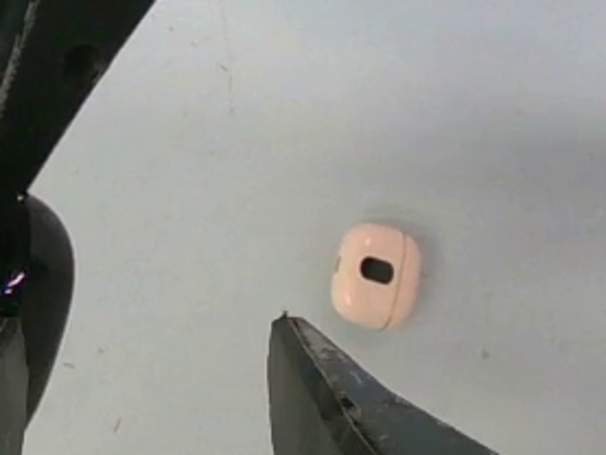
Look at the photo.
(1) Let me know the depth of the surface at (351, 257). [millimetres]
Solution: 496 mm
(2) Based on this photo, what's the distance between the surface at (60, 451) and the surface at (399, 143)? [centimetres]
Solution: 25.1 cm
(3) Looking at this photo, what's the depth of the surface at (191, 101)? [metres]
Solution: 0.491 m
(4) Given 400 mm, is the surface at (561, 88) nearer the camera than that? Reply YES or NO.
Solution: NO
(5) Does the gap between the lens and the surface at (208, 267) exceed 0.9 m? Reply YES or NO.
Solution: NO
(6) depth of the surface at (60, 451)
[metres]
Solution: 0.432 m
